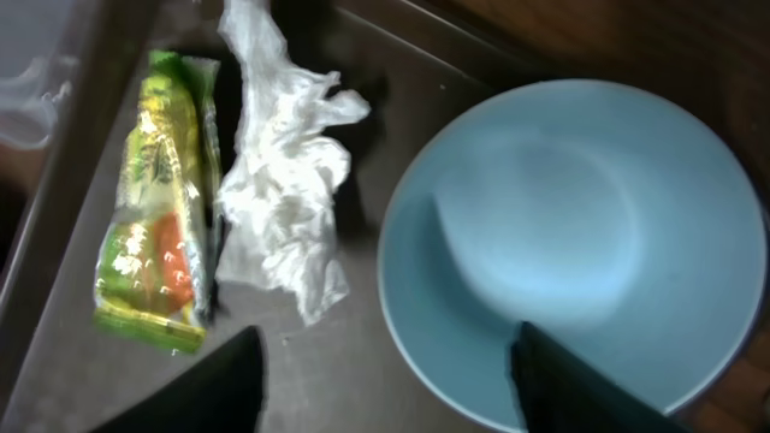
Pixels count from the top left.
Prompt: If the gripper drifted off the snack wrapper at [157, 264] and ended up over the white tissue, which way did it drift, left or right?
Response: Right.

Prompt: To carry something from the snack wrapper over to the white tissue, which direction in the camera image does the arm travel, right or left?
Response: Right.

